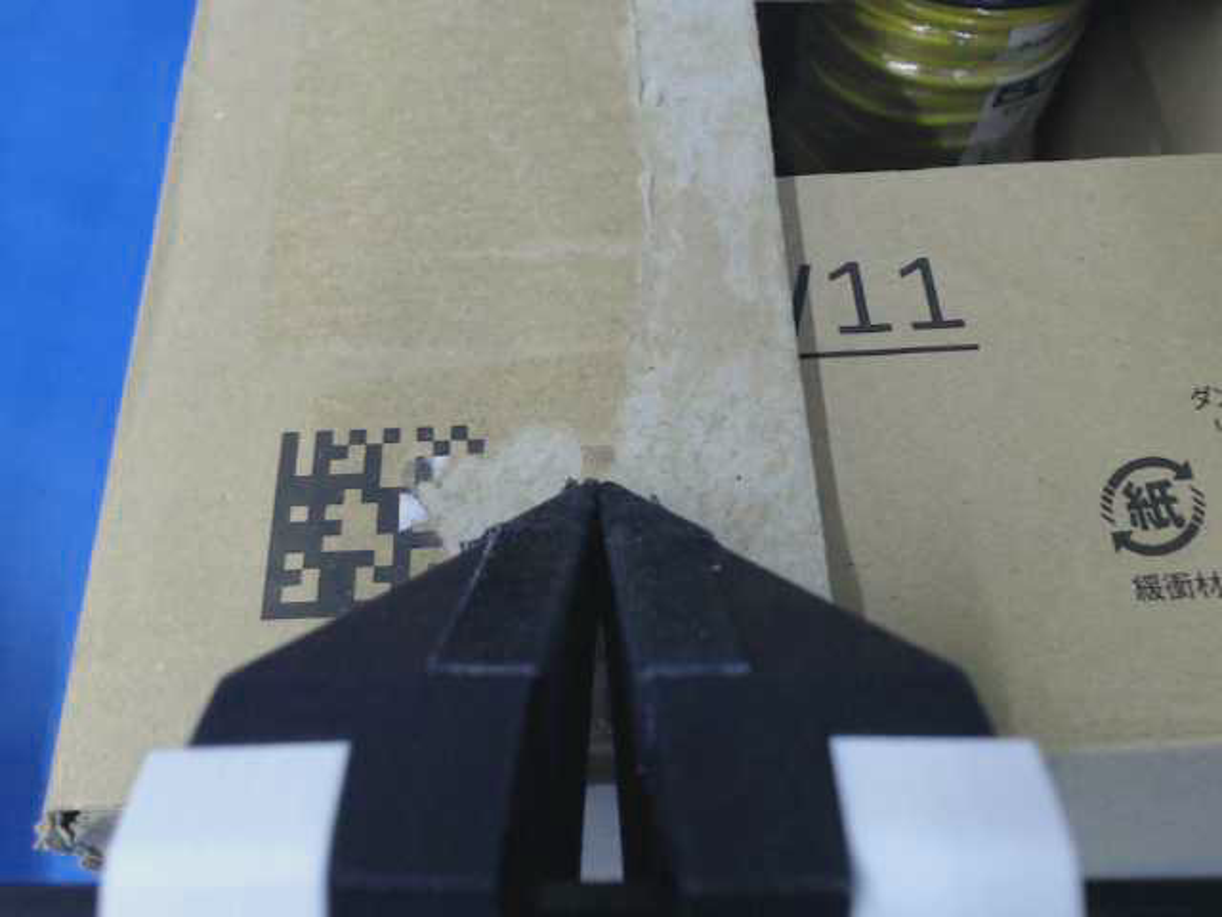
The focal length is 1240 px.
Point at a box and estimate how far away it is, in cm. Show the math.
Pixel: (464, 276)
Edges: (119, 430), (806, 430)
Apparent size = 806 − 119 = 687 px
True size ≈ 9.6 cm
Depth = focal length × true size ÷ apparent size = 1240 × 9.6 ÷ 687 = 17.3 cm
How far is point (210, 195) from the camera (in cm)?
19.2
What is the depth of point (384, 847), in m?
0.078
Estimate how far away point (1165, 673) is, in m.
0.163
